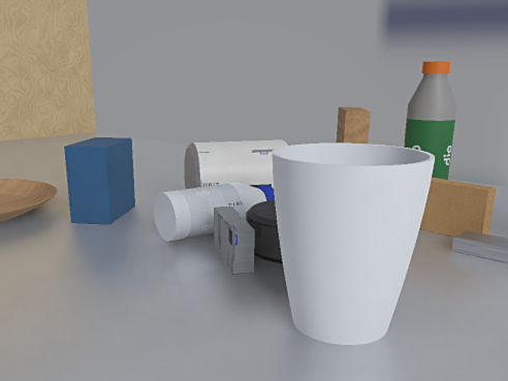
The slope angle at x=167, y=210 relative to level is 89°.
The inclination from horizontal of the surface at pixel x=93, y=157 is 90°.
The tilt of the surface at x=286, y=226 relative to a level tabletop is 82°.
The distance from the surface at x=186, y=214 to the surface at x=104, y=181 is 105 millimetres.
